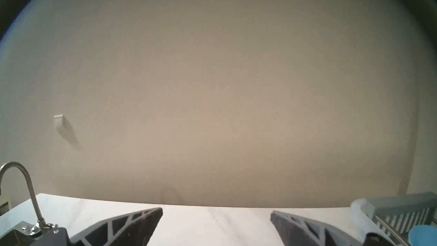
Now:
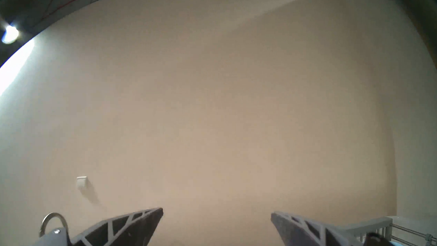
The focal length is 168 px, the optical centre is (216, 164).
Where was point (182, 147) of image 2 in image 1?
[174, 74]
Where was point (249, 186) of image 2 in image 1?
[255, 129]
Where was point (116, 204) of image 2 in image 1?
[98, 146]
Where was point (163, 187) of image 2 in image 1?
[150, 126]
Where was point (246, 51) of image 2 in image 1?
out of view
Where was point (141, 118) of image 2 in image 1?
[122, 37]
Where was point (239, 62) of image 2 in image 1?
out of view
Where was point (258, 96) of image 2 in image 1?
[278, 13]
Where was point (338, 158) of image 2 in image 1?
[364, 107]
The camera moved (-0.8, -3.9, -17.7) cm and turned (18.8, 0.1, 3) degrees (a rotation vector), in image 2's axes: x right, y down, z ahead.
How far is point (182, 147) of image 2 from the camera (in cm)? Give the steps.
In image 1: (174, 74)
Lens distortion: small
Without the rotation = (174, 74) rotated by (-18.8, -0.1, -3) degrees = (175, 138)
Disparity in y = 138 - 147 = -9 px, too small to triangulate
Depth ≈ 101.6 cm
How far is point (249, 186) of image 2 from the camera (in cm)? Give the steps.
In image 1: (255, 129)
Lens distortion: small
Without the rotation = (255, 129) rotated by (-18.8, -0.1, -3) degrees = (254, 183)
Disparity in x = 254 - 249 = 5 px, too small to triangulate
Depth ≈ 100.6 cm
